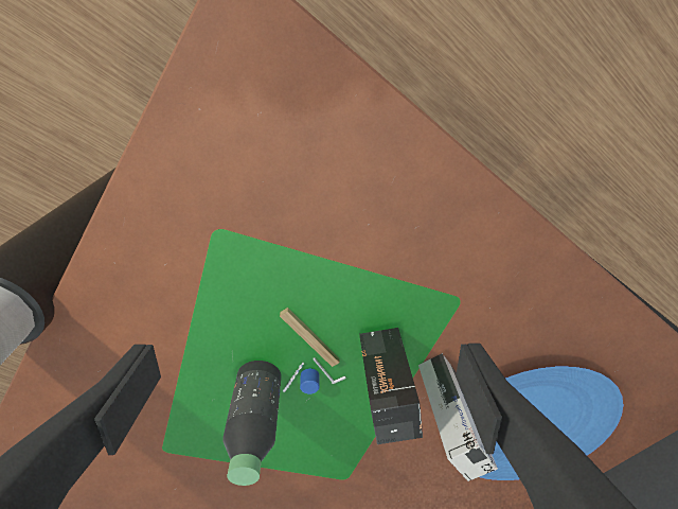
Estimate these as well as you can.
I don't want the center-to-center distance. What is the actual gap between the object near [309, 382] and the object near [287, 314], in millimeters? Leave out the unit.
22

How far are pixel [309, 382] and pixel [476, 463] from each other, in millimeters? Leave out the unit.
192

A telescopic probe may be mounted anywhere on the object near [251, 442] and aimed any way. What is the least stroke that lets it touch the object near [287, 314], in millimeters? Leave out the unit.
56

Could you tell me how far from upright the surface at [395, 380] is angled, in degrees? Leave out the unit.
0

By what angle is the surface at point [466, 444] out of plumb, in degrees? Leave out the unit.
1

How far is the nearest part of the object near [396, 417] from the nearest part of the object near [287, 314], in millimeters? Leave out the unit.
29

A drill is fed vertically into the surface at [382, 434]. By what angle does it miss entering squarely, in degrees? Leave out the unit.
0

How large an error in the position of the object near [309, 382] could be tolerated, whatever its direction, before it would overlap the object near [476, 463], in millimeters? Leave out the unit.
123

